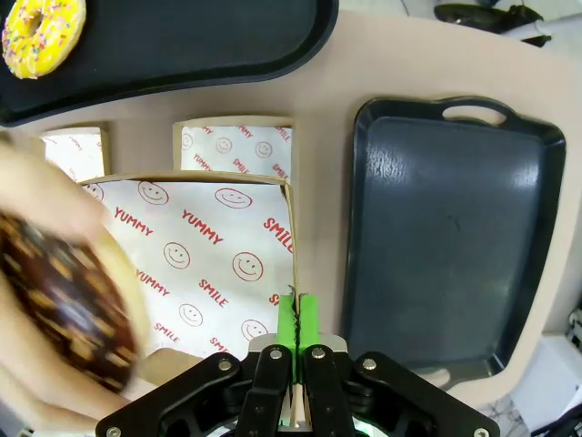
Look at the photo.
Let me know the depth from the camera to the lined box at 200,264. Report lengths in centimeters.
~16.0 cm
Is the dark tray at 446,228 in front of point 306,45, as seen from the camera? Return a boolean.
False
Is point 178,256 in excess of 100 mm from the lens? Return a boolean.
True
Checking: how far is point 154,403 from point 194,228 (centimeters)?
~9.1 cm
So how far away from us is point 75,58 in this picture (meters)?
~0.306 m
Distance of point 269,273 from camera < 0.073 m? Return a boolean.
False
